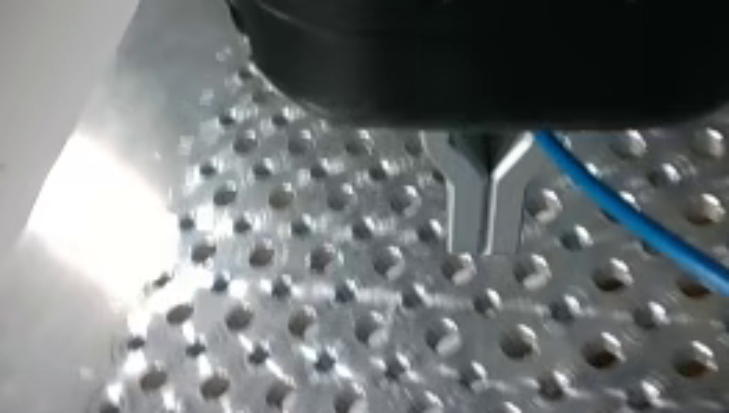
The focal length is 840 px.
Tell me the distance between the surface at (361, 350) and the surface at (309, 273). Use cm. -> around 3.0 cm
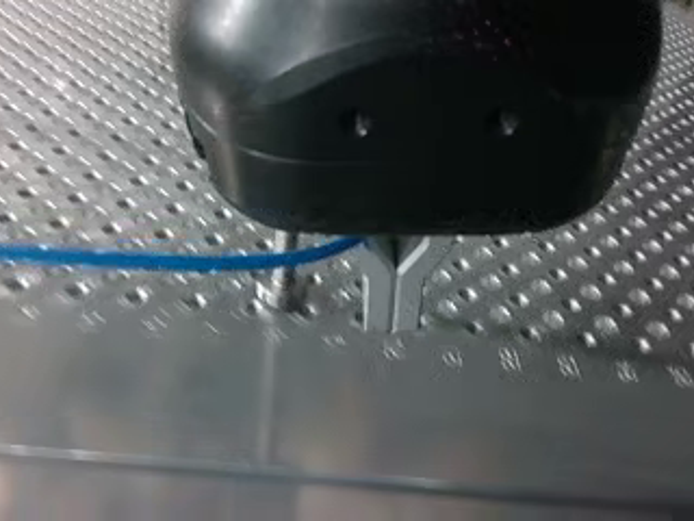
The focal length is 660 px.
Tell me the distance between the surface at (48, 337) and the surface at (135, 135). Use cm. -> around 14.9 cm
